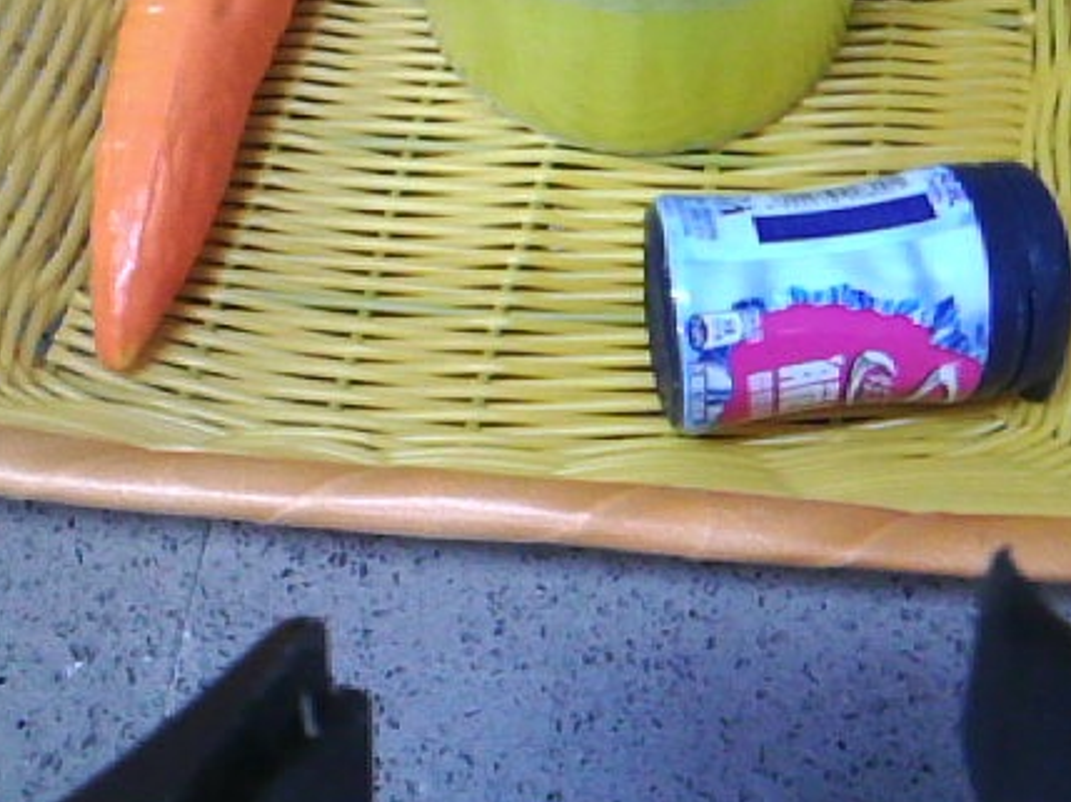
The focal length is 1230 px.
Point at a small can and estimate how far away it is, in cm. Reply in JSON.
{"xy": [857, 298], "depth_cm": 22.8}
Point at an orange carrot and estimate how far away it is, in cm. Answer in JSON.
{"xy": [198, 53], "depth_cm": 27.6}
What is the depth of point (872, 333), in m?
0.229
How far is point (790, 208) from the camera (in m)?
0.237
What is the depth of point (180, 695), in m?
0.251
